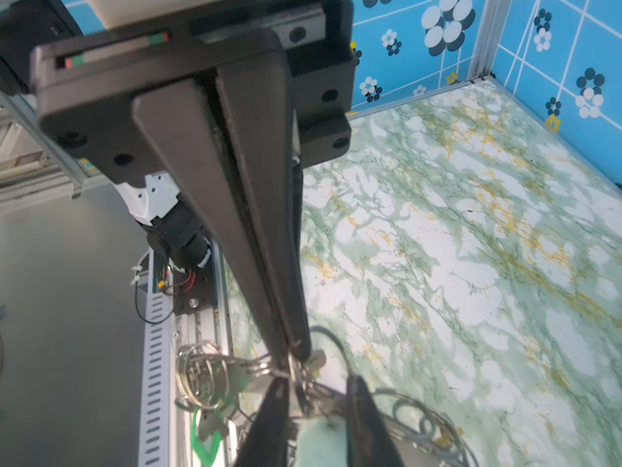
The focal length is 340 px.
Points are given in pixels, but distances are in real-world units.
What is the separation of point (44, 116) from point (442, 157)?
700 mm

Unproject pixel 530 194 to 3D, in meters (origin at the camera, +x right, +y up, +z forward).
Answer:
(0.401, 0.069, 0.609)

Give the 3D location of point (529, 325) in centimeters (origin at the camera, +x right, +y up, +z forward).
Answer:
(31.2, -12.0, 49.2)

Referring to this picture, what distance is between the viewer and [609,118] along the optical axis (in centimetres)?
59.6

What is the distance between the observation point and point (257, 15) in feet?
0.331

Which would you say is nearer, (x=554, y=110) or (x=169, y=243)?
(x=169, y=243)

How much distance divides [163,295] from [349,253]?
0.326m

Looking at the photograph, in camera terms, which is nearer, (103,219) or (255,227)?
(255,227)

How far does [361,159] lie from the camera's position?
0.712m

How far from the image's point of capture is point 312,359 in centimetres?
9.9

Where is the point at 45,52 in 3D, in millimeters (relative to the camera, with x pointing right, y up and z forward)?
(-76, 49, 94)

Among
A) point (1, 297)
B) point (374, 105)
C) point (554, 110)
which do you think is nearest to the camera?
point (1, 297)

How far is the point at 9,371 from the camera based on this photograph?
55.6 cm

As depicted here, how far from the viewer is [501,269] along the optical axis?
54.3 centimetres

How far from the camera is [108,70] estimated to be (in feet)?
0.293

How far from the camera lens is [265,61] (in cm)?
9.1

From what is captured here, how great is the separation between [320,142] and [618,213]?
2.198 feet

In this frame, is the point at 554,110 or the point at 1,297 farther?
the point at 554,110

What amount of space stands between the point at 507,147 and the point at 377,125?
0.270 metres

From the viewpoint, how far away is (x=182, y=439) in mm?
475

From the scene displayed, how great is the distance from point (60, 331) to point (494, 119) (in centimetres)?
92.0

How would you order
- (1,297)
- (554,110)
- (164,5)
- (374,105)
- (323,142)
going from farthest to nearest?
(374,105), (554,110), (1,297), (323,142), (164,5)

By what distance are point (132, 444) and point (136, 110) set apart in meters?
0.522
